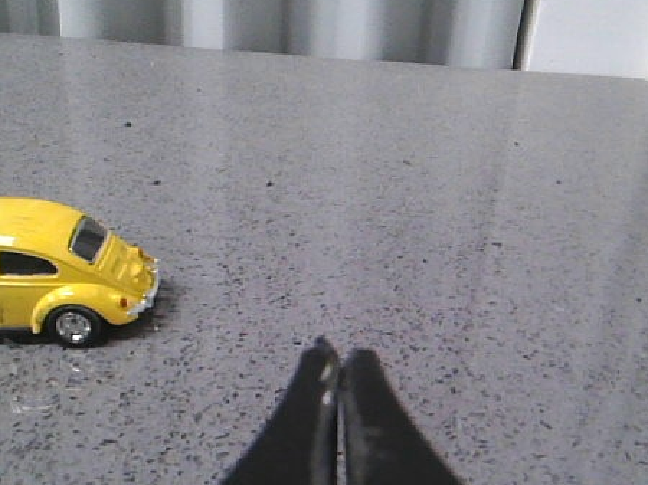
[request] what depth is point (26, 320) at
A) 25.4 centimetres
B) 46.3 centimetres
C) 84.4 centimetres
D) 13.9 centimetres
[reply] A)
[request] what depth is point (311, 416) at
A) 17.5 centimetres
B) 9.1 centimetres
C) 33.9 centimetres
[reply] B)
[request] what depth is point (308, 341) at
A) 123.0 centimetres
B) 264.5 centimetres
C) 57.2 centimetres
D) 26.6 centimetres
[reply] D)
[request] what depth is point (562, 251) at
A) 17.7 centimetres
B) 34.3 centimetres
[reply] B)
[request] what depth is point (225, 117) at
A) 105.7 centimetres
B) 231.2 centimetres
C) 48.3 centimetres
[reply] C)
